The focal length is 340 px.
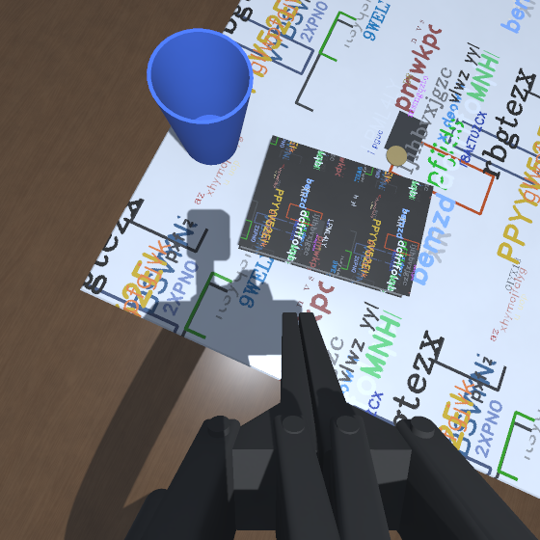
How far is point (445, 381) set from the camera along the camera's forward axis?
34.6 centimetres

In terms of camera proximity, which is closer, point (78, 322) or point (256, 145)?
point (256, 145)

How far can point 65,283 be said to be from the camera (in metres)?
1.001

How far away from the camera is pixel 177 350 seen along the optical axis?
3.285 feet

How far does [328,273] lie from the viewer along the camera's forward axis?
34.7 centimetres

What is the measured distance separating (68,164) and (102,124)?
0.162m

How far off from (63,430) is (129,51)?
1.173 m

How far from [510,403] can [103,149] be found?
116.4 centimetres

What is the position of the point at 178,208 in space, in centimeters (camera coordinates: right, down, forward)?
(-9.2, -6.2, 34.8)

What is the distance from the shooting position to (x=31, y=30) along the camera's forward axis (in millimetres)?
1106

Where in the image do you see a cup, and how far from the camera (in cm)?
[202,91], 33.0 cm

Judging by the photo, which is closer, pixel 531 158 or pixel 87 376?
pixel 531 158

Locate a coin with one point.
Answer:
[396,155]

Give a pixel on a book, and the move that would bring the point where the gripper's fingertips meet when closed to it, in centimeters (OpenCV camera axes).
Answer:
[337,217], offset (5.7, -7.8, 21.2)

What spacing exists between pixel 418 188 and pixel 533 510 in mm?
1217

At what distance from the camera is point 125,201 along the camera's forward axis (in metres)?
1.052

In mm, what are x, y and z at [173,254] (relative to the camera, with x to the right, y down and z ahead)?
(-96, -16, 341)

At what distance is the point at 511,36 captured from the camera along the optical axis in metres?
0.414

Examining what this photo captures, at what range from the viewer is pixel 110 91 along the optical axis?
1099 mm
